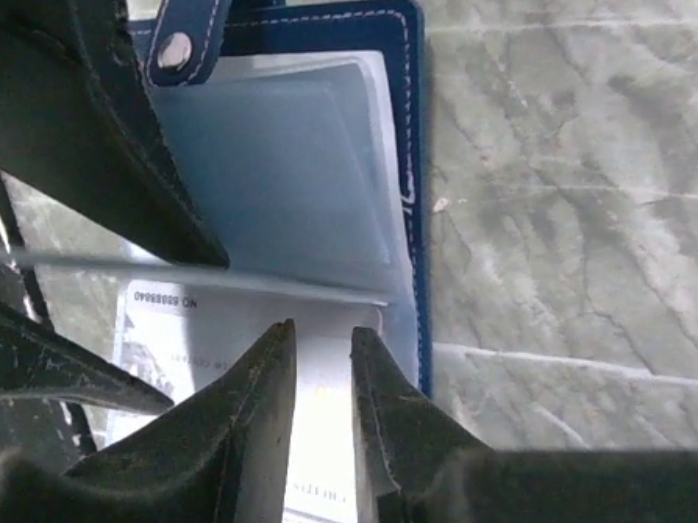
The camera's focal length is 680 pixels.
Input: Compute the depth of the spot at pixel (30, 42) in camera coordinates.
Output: 126mm
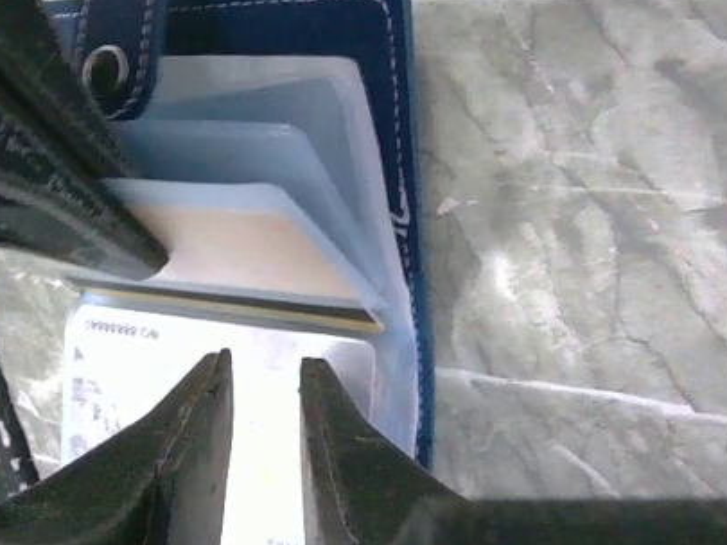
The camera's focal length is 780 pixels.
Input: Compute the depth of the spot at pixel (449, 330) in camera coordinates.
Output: 172mm
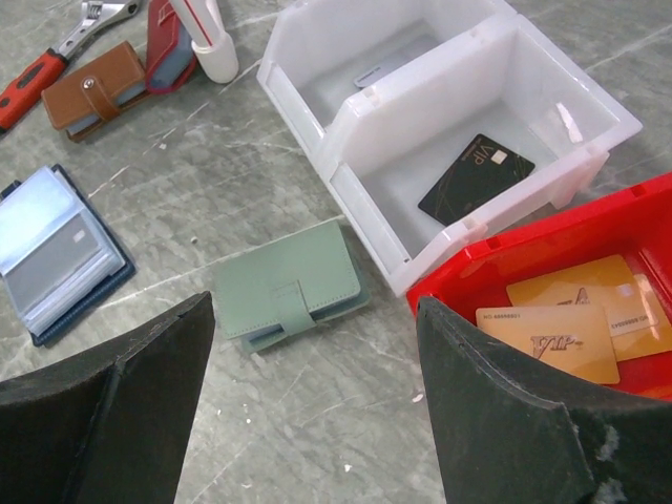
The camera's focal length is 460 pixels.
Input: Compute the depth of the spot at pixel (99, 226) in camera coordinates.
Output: 412mm
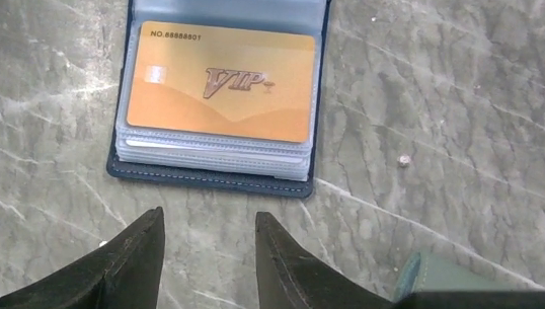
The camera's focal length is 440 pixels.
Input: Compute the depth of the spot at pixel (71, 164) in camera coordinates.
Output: 222mm
